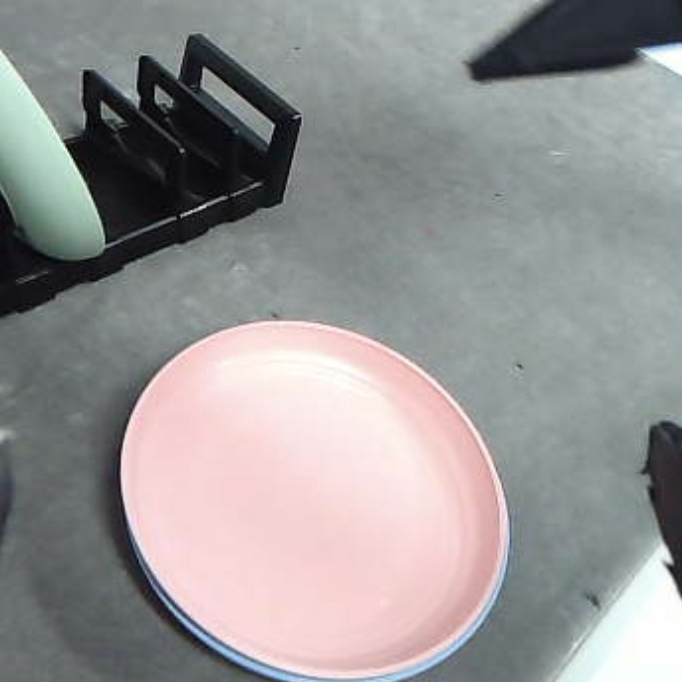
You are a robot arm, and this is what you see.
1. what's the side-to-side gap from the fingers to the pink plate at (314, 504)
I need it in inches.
That's 0.4 inches left.
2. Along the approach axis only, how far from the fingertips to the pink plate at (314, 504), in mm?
295 millimeters more.
